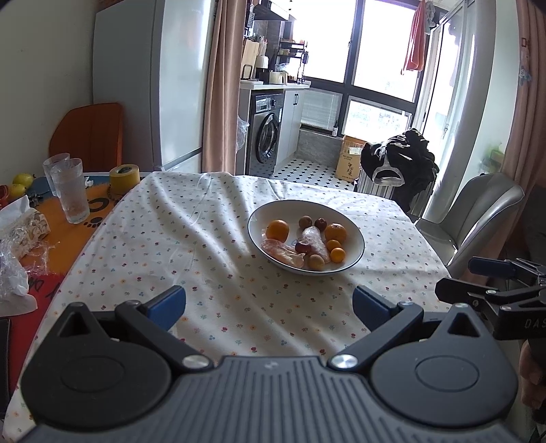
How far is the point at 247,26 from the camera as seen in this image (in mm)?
1338

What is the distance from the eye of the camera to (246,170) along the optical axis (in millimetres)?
1906

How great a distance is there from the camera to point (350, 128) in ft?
8.943

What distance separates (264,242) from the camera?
1.349ft

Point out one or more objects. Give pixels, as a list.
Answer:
- windows (382, 43)

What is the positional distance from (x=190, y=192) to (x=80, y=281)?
334 mm

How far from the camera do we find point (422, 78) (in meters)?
1.946

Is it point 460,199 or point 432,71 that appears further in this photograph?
point 432,71

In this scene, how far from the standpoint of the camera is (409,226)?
1.873 ft

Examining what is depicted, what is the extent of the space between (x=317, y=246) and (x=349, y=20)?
2933 millimetres

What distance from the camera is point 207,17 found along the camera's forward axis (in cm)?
89.5

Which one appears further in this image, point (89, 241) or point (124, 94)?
point (124, 94)

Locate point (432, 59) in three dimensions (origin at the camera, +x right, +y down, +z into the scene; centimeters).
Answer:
(146.5, -152.0, 155.5)

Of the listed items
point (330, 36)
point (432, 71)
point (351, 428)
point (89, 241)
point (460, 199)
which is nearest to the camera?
point (351, 428)

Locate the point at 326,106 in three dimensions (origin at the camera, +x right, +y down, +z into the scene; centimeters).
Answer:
(67.0, -142.7, 270.8)

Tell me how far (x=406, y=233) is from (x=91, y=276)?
646 millimetres

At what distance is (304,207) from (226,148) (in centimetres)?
106.4

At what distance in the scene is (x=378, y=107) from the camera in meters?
2.464
